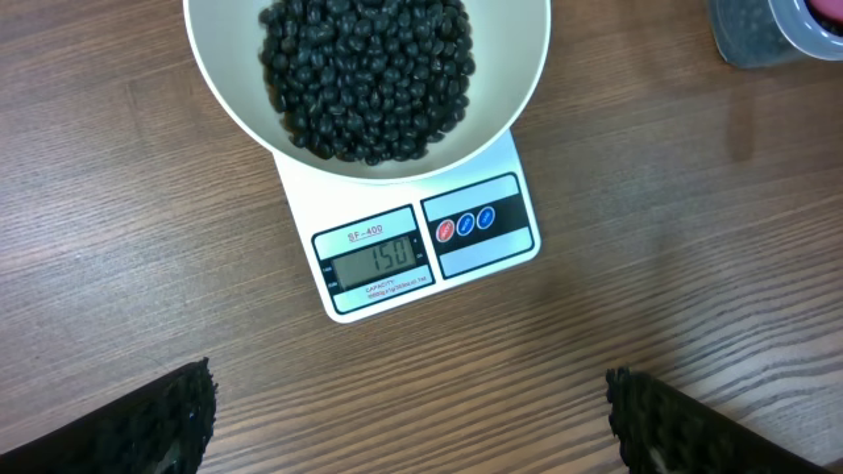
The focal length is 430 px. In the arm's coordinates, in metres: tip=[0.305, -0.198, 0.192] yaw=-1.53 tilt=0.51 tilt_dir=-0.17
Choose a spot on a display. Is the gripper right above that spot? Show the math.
Display: pixel (376, 262)
Spot straight below the gripper: (388, 299)
Offset right in the picture ≈ -0.008 m
Offset up in the picture ≈ 0.025 m
Picture right, in the arm's axes = (cos(yaw), sin(yaw)) = (cos(-1.53), sin(-1.53)) = (0.041, -0.999)
Picture up, in the arm's axes = (-sin(yaw), cos(yaw)) = (0.999, 0.041)
Move = offset right * picture right + offset up * picture up = -0.008 * (0.041, -0.999) + 0.025 * (0.999, 0.041) = (0.025, 0.009) m
New position = tip + move = (0.305, -0.198) + (0.025, 0.009) = (0.330, -0.189) m
Length of the move = sqrt(0.025^2 + 0.009^2) = 0.027 m
Lined up (within 0.02 m)? 0.027 >= 0.02, so no
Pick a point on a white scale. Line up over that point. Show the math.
White scale: pixel (405, 238)
Spot straight below the gripper: (388, 299)
Offset right in the picture ≈ 0.011 m
Offset up in the picture ≈ 0.041 m
Picture right, in the arm's axes = (cos(yaw), sin(yaw)) = (cos(-1.53), sin(-1.53)) = (0.041, -0.999)
Picture up, in the arm's axes = (-sin(yaw), cos(yaw)) = (0.999, 0.041)
Move = offset right * picture right + offset up * picture up = 0.011 * (0.041, -0.999) + 0.041 * (0.999, 0.041) = (0.041, -0.009) m
New position = tip + move = (0.305, -0.198) + (0.041, -0.009) = (0.346, -0.207) m
Length of the move = sqrt(0.041^2 + (-0.009)^2) = 0.042 m
Lined up before moving (within 0.02 m)? 0.042 >= 0.02, so no
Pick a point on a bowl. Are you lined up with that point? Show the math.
Bowl: pixel (510, 24)
Spot straight below the gripper: (388, 299)
Offset right in the picture ≈ 0.062 m
Offset up in the picture ≈ 0.158 m
Picture right, in the arm's axes = (cos(yaw), sin(yaw)) = (cos(-1.53), sin(-1.53)) = (0.041, -0.999)
Picture up, in the arm's axes = (-sin(yaw), cos(yaw)) = (0.999, 0.041)
Move = offset right * picture right + offset up * picture up = 0.062 * (0.041, -0.999) + 0.158 * (0.999, 0.041) = (0.160, -0.055) m
New position = tip + move = (0.305, -0.198) + (0.160, -0.055) = (0.465, -0.253) m
Length of the move = sqrt(0.160^2 + (-0.055)^2) = 0.169 m
Lined up (within 0.02 m)? 0.169 >= 0.02, so no
